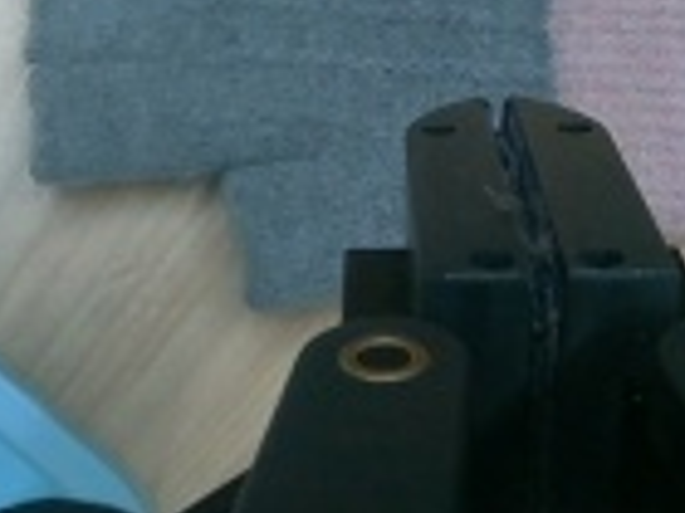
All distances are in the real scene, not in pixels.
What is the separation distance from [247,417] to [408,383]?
0.448ft

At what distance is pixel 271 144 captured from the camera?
0.685 feet

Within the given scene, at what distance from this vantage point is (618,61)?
223 millimetres

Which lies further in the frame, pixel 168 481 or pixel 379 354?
pixel 168 481

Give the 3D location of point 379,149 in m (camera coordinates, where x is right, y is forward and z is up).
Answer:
(0.008, 0.210, 0.022)

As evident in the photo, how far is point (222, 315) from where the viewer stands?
212 millimetres

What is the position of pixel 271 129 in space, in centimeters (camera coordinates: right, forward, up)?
(-1.3, 20.9, 2.5)

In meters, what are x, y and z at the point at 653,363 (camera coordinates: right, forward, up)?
(0.023, 0.078, -0.008)

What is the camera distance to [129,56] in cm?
21.2

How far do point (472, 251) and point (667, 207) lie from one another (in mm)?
140

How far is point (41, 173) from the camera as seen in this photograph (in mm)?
209

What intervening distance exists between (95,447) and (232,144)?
63 mm

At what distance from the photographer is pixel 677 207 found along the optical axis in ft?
0.714

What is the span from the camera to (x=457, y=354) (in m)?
0.079

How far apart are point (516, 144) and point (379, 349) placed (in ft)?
0.161

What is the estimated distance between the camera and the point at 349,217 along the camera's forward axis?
0.207 m

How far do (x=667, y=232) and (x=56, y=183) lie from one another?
124 millimetres

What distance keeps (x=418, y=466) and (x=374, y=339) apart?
16mm

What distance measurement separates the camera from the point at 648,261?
3.37 inches
